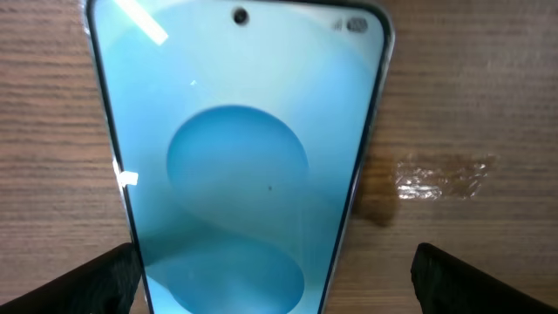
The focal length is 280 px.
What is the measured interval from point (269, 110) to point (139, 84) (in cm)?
3.5

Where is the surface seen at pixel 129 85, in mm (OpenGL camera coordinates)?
(-40, 19, -75)

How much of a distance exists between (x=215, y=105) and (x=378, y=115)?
0.048 meters

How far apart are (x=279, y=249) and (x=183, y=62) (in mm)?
69

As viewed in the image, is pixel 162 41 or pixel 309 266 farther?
pixel 309 266

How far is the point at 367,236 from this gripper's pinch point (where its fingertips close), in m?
0.037

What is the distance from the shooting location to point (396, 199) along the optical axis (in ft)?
0.330

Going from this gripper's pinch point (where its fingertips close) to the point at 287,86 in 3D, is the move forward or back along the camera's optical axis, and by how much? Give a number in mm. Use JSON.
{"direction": "back", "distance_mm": 20}

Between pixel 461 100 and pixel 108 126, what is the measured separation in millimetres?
105

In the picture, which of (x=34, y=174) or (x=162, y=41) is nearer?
(x=162, y=41)

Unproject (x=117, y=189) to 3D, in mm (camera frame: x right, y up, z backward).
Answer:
(-55, -11, -94)

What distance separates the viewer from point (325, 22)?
6.9 centimetres

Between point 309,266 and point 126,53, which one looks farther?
point 309,266

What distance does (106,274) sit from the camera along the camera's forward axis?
7.7 cm

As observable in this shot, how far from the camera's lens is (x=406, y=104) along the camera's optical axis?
8.4 centimetres

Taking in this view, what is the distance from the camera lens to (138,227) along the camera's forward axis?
0.313ft

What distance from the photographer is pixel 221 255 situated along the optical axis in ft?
0.329

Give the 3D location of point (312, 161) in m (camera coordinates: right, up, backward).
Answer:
(0.010, -0.001, -0.086)

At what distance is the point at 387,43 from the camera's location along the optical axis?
2.96 inches

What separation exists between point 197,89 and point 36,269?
4.04 inches

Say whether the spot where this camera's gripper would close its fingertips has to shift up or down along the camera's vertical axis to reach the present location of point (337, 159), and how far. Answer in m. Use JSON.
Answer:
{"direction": "up", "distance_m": 0.033}

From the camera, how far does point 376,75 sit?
0.077m

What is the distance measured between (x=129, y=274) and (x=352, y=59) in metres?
0.092

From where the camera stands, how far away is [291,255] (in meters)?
0.103

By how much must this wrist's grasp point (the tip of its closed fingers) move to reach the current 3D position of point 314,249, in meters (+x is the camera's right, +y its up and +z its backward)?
(0.014, 0.000, -0.009)
